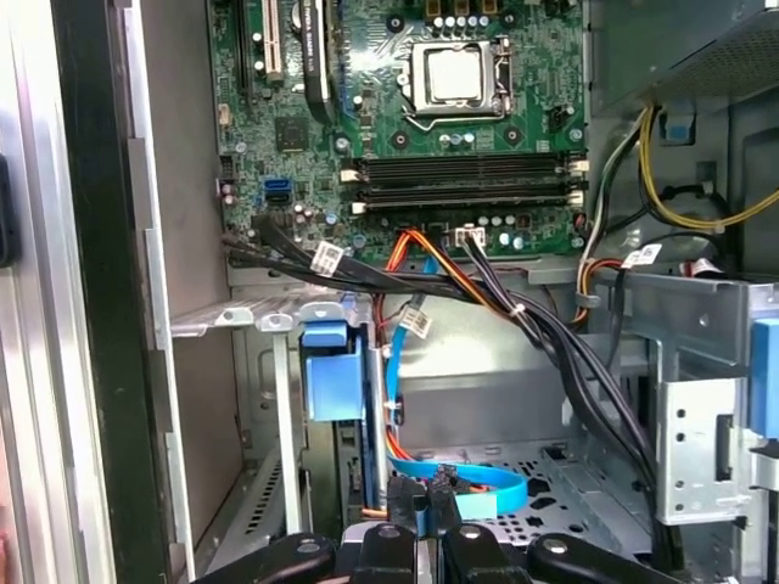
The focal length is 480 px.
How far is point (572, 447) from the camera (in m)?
0.357
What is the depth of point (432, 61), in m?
0.311
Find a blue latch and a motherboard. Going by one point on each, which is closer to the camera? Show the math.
Blue latch: pixel (331, 355), depth ≈ 19.1 cm
Motherboard: pixel (374, 118), depth ≈ 31.7 cm
Depths: 19.1 < 31.7
Closer: blue latch
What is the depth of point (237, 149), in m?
0.312
